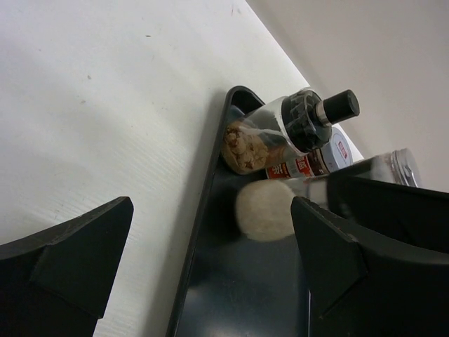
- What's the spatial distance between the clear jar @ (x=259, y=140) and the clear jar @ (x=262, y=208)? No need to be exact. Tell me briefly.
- approx 70mm
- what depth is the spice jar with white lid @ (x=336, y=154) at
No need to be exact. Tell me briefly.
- The depth is 300mm.
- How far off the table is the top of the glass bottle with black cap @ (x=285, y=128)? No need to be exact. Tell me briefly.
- It reaches 140mm.
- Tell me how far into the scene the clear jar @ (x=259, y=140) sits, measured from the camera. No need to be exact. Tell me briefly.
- The depth is 281mm.
